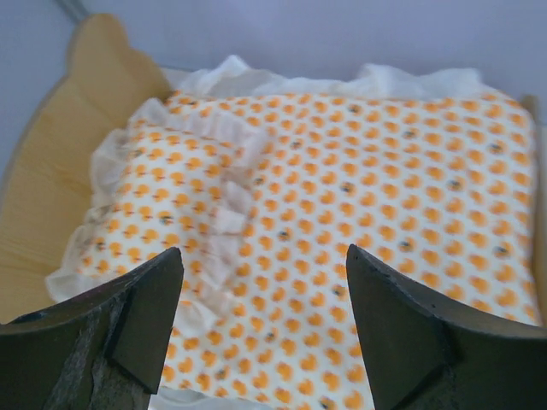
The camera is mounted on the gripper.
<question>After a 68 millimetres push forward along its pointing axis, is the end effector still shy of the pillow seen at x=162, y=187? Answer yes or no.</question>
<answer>Yes.</answer>
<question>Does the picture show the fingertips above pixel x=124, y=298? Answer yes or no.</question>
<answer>Yes.</answer>
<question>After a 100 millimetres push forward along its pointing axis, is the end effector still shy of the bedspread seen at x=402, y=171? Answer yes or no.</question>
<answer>Yes.</answer>
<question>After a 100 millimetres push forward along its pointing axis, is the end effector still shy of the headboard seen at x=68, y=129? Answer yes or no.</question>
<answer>Yes.</answer>
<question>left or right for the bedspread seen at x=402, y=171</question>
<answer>Right.</answer>
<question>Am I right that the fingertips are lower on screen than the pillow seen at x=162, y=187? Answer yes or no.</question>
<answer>Yes.</answer>
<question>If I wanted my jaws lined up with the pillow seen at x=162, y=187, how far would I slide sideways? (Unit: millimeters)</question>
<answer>113 millimetres to the left.</answer>
